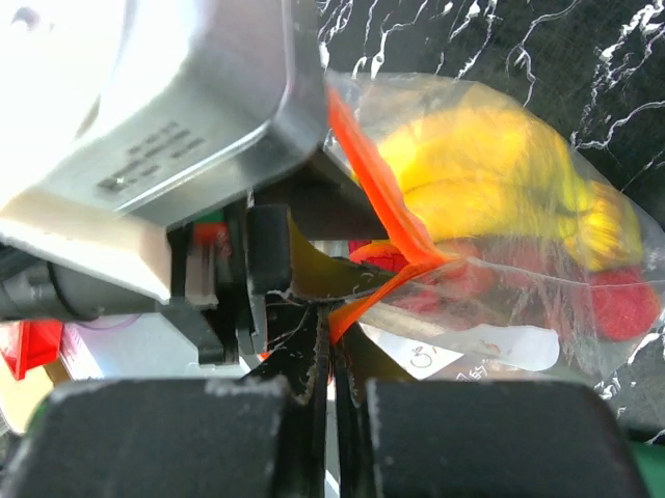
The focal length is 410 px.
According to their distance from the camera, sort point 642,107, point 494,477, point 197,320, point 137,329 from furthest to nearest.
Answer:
point 137,329
point 642,107
point 197,320
point 494,477

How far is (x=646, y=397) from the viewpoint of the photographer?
26.5cm

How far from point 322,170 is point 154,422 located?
0.12 meters

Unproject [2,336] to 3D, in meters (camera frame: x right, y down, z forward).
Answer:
(-0.641, 0.160, 0.772)

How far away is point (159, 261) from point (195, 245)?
0.035 feet

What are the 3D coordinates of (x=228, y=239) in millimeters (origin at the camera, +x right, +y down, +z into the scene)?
(-28, -4, 104)

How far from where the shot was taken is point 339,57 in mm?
368

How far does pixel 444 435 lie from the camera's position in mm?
32

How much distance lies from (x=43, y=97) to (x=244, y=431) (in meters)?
0.05

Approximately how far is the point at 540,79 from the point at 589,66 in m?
0.03

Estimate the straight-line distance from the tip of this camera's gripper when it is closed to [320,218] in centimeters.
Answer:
4.1

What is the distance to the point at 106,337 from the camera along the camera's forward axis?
0.71 metres

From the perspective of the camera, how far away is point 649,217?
0.831ft

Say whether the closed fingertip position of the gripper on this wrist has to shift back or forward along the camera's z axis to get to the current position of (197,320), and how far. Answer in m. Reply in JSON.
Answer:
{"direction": "back", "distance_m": 0.034}

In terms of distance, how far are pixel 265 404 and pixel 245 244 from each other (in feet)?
0.21

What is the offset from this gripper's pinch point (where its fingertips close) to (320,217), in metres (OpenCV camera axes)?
(-0.005, -0.034, 0.022)

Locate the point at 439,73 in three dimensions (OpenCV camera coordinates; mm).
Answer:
(80, -141, 316)

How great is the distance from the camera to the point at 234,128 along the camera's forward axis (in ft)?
0.20

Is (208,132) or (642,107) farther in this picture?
(642,107)

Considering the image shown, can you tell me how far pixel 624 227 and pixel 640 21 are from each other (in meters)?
0.13

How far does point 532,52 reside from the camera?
279 mm

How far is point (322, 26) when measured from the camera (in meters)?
0.38

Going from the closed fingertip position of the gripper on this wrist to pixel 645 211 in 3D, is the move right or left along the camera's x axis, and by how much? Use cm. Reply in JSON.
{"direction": "right", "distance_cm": 19.7}

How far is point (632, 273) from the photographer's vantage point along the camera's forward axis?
24.7 centimetres

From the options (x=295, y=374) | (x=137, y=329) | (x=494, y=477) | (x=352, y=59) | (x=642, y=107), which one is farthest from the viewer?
(x=137, y=329)

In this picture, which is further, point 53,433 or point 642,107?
point 642,107

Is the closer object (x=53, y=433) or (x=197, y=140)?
(x=53, y=433)
